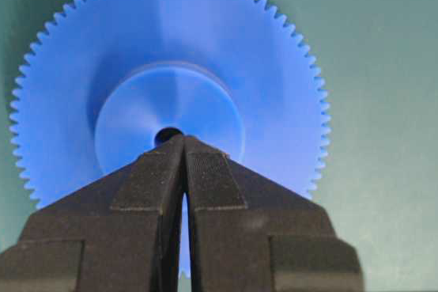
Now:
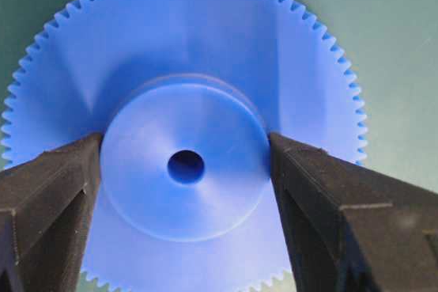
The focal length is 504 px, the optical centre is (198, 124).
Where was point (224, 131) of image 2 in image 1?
[200, 105]
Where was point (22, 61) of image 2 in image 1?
[27, 56]
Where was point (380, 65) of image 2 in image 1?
[337, 52]
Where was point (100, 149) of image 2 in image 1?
[92, 126]
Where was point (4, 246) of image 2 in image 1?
on the gripper
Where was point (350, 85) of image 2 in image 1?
[310, 67]
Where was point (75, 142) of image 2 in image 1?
moved
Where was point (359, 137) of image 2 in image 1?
[322, 115]
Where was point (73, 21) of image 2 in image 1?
[70, 17]
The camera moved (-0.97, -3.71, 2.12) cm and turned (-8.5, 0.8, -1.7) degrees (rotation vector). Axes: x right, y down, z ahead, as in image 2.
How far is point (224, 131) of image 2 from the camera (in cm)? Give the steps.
Match in image 1: (200, 105)
Lens distortion: small
With the camera's turn undone = (200, 105) rotated by (8.5, -0.8, 1.7) degrees = (195, 29)
Parallax in y = 29 - 131 = -102 px
Pixels from centre = 29 - 124 = -95 px
Depth = (focal length * move down - pixels from centre * move ahead) / parallax = (504 * (-3.71) - (-95) * 2.12) / (-102) = (-1869.84 - (-201.4)) / (-102) = -1668.44 / (-102) = 16.4 cm
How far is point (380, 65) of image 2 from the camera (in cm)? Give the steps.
Match in image 1: (337, 52)
Lens distortion: small
With the camera's turn undone = (337, 52) rotated by (8.5, -0.8, 1.7) degrees = (337, -22)
Parallax in y = -22 - 65 = -87 px
Pixels from centre = -22 - 124 = -146 px
Depth = (focal length * move down - pixels from centre * move ahead) / parallax = (504 * (-3.71) - (-146) * 2.12) / (-87) = (-1869.84 - (-309.52)) / (-87) = -1560.32 / (-87) = 17.9 cm
